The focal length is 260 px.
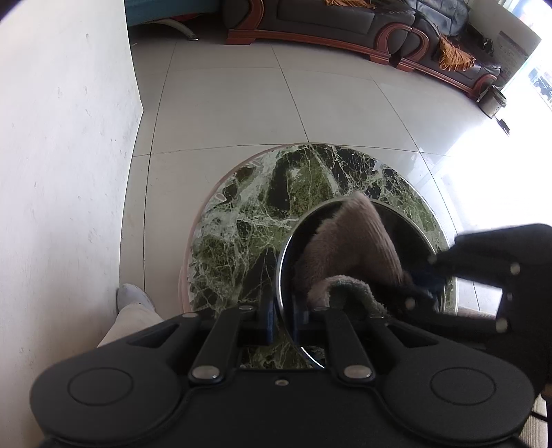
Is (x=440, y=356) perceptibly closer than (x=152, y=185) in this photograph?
Yes

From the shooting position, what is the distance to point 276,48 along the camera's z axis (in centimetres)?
130.5

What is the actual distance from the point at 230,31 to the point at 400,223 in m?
1.64

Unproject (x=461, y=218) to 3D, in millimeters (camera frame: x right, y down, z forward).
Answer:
(874, -88, 1028)

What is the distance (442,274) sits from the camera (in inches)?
6.05

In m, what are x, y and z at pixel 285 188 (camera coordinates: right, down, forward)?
(0.003, -0.049, 0.257)

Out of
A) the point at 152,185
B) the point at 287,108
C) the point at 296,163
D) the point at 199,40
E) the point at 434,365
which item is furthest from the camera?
the point at 199,40

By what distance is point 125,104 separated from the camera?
695mm

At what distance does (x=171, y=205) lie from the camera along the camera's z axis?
78.1cm

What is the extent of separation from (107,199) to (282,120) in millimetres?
768

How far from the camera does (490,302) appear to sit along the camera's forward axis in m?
0.88

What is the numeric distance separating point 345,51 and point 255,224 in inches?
73.49

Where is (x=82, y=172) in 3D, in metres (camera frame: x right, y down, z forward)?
(-0.461, -0.150, 0.449)

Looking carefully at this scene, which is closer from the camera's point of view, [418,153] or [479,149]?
[418,153]

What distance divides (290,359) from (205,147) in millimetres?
880

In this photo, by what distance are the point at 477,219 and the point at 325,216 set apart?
1345mm

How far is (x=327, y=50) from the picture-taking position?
142.0 cm

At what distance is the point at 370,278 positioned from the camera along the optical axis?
0.16 meters

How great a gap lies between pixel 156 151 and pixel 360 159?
0.83 meters

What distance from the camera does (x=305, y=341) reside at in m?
0.10

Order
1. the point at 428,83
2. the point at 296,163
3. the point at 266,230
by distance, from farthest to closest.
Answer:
the point at 428,83
the point at 296,163
the point at 266,230

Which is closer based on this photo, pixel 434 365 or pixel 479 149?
pixel 434 365

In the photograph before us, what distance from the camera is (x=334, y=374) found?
6.2 centimetres
